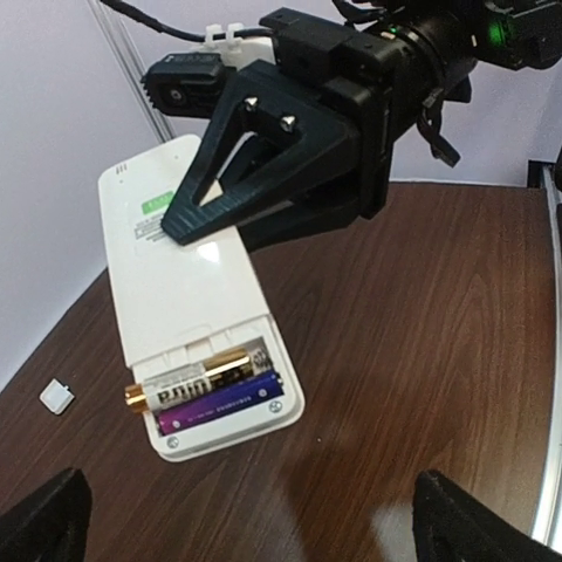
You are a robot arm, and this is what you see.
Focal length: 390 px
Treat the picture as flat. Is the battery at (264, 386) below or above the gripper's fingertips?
above
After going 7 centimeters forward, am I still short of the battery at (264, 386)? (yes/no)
no
